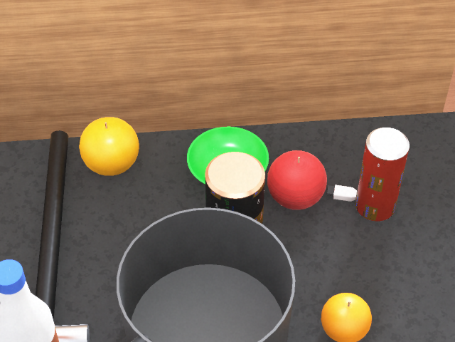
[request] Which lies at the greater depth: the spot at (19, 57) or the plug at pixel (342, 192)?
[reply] The spot at (19, 57).
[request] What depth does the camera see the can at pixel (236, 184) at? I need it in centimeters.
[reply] Approximately 114.3 centimetres.
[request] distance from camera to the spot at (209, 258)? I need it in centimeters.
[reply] Approximately 118.8 centimetres.
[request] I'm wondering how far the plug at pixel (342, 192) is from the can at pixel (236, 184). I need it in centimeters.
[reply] Approximately 18.5 centimetres.
